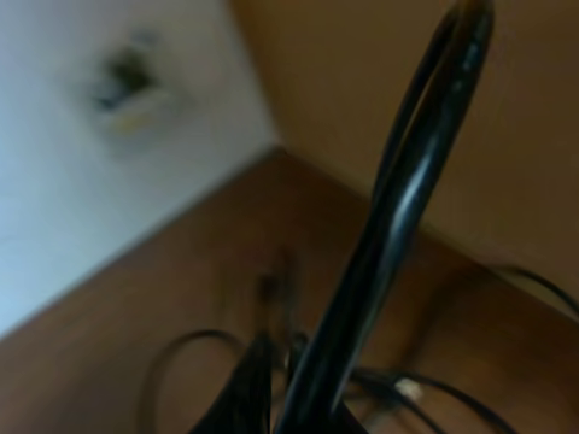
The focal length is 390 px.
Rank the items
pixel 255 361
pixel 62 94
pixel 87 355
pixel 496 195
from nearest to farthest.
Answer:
pixel 255 361 < pixel 496 195 < pixel 62 94 < pixel 87 355

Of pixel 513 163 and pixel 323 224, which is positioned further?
pixel 323 224

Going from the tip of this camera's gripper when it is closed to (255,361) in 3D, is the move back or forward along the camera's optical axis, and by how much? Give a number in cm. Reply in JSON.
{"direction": "back", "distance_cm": 1.8}

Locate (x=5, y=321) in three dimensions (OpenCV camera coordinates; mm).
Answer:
(-401, 147, 540)

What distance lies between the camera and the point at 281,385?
1.318 feet

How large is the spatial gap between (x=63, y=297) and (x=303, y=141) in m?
0.431

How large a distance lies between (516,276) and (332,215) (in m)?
0.232

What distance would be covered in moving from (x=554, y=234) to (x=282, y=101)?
1.309ft

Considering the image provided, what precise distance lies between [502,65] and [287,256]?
32.4 centimetres

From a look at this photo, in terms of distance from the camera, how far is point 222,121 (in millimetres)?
599

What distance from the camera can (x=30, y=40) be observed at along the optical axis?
408 millimetres

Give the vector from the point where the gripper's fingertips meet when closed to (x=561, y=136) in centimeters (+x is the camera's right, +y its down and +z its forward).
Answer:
(19.2, -9.0, 17.9)

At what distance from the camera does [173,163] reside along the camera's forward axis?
58.3cm

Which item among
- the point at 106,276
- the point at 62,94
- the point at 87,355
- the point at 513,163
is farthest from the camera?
the point at 106,276

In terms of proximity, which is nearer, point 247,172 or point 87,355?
point 87,355

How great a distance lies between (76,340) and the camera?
50.7 centimetres

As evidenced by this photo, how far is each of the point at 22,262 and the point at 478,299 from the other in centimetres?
56.6

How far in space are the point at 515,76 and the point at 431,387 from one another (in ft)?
0.903

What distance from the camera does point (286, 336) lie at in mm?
439

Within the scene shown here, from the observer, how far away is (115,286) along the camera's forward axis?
1.828 feet

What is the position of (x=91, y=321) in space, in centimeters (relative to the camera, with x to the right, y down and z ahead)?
(-26.9, 14.1, 52.3)

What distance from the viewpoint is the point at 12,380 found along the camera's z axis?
19.26 inches

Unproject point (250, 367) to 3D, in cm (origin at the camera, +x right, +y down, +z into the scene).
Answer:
(-0.7, 2.9, 7.5)

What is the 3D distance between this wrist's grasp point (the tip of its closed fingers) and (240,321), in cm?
38.7

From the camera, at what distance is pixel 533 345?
0.370m

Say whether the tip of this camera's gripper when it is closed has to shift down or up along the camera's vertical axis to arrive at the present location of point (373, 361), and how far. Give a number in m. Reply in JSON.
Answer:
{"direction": "down", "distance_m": 0.111}
